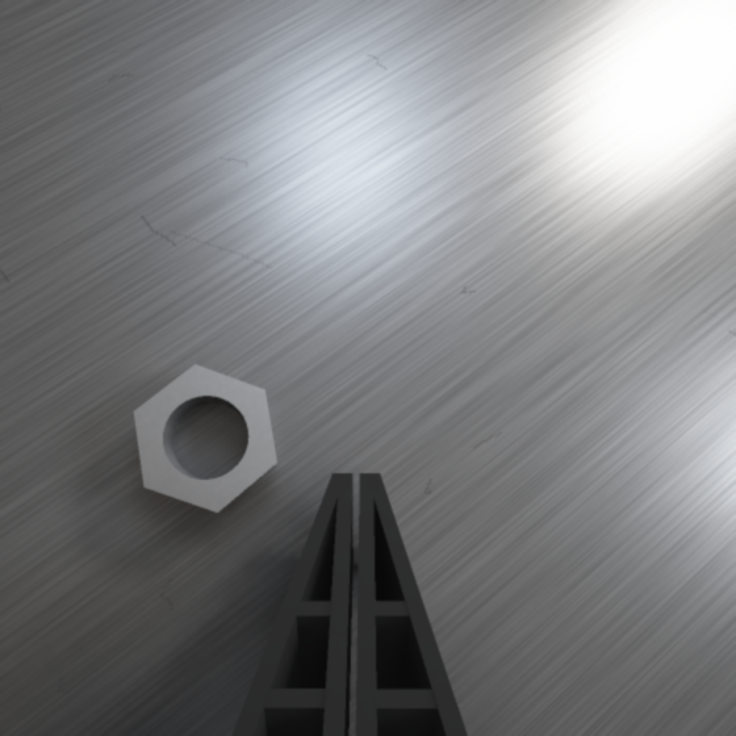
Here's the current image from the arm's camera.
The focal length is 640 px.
* **the nut located at (167, 418) observed depth:** 3.7 in
* **Euclidean the spot at pixel (609, 455)–the nut located at (167, 418):** 3.0 in
* **range the spot at pixel (297, 275) to the spot at pixel (434, 54):** 2.0 in
* **measured depth of the spot at pixel (609, 455):** 4.5 in
* **the spot at pixel (339, 241) distance to camera:** 4.5 in
